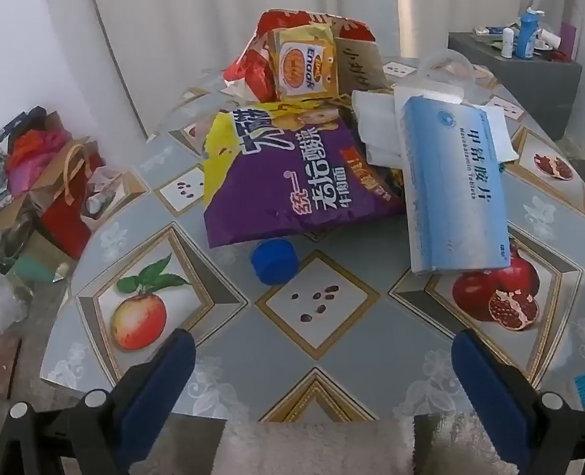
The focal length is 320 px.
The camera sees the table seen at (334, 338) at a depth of 199mm.
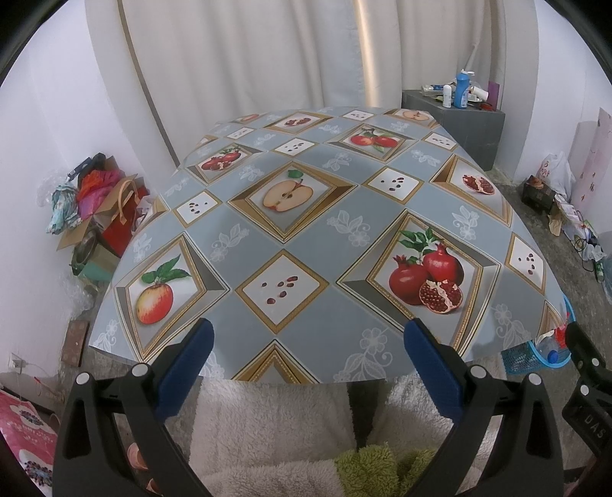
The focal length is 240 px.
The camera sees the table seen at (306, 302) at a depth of 204mm.
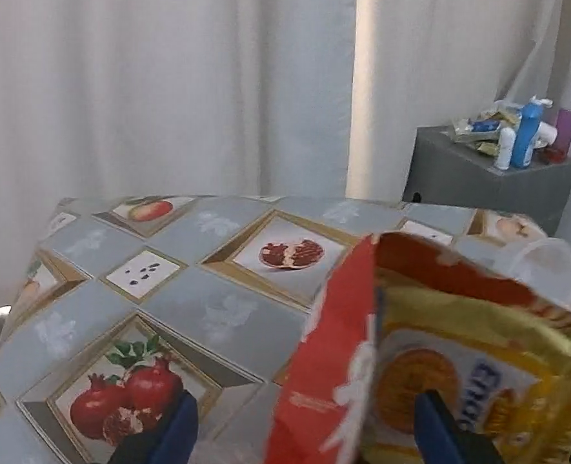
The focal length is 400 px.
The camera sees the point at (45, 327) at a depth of 295mm.
